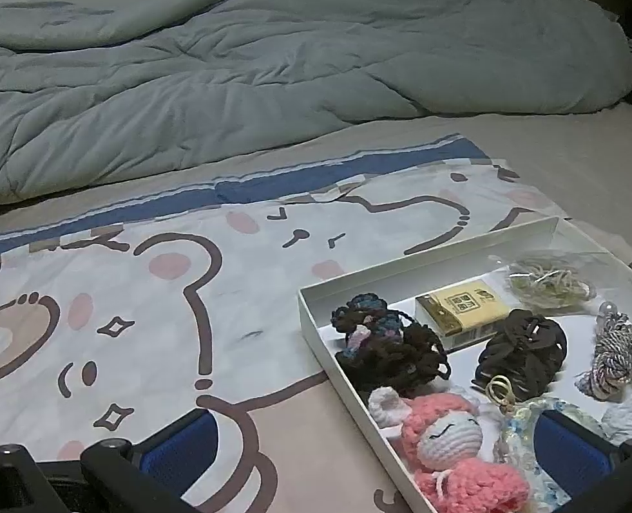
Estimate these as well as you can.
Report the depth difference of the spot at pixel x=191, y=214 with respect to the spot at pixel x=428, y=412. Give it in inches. 10.0
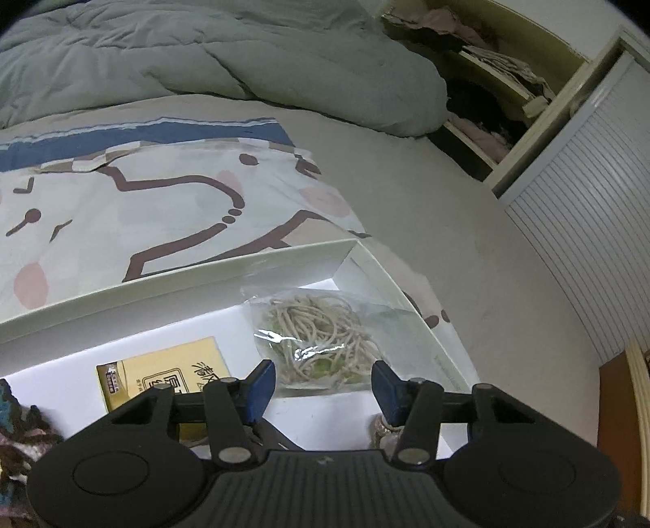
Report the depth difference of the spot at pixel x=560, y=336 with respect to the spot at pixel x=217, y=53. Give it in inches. 6.4
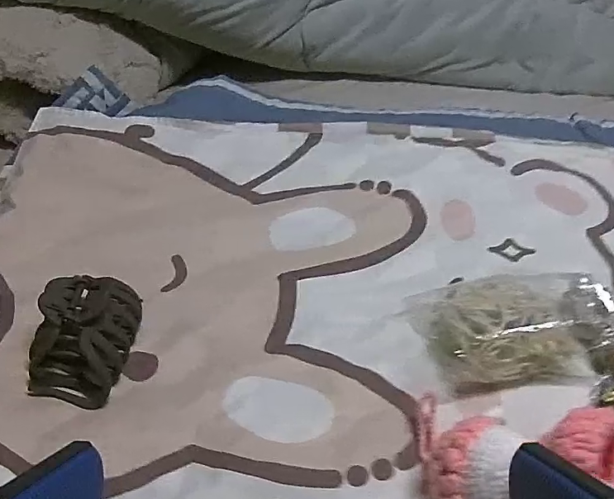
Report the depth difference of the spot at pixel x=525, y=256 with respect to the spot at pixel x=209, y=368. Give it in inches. 3.0
